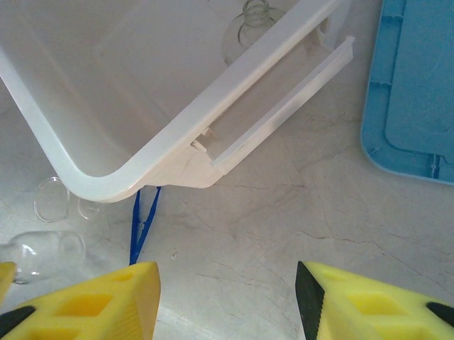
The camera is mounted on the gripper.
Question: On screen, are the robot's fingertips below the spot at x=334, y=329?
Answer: no

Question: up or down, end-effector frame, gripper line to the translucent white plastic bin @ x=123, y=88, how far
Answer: 0.3 inches up

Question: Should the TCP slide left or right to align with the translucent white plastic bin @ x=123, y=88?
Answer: left

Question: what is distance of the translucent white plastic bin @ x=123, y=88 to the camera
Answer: about 14.5 inches

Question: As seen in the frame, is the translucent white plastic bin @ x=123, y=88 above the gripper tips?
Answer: yes

